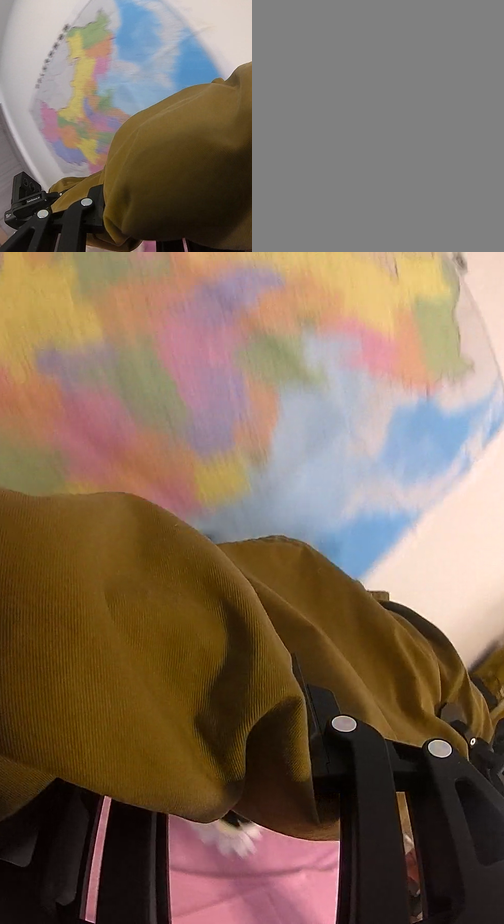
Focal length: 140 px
Looking through the camera, the wall map at (95, 91) is about 41.3 centimetres away.
The z-distance from the camera to the spot at pixel (32, 167) is 124.9 centimetres.
Going straight from the wall map at (95, 91) to the spot at pixel (110, 123) covers 10.7 centimetres.
From the lens, the spot at pixel (203, 59) is about 23.2 centimetres away.
Looking through the camera, the spot at pixel (80, 125) is about 52.3 centimetres away.
Comparing the spot at pixel (184, 28) and the spot at pixel (110, 123), the smaller distance from the camera belongs to the spot at pixel (184, 28).
Measured from the camera, the spot at pixel (130, 59) sits behind the spot at pixel (154, 20) by 7.1 centimetres.
Measured point to point, the spot at pixel (130, 59) and the spot at pixel (203, 59) are 16.8 centimetres apart.
